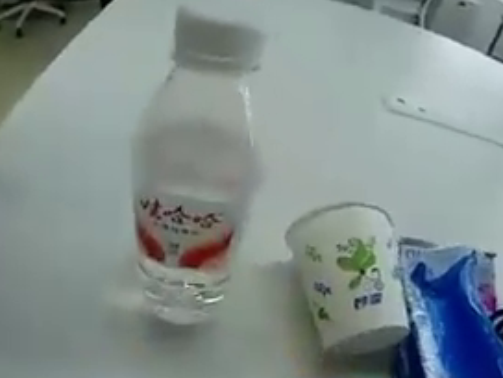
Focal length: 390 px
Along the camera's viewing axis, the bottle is 5.6 inches out.
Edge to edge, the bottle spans 2.0 inches.
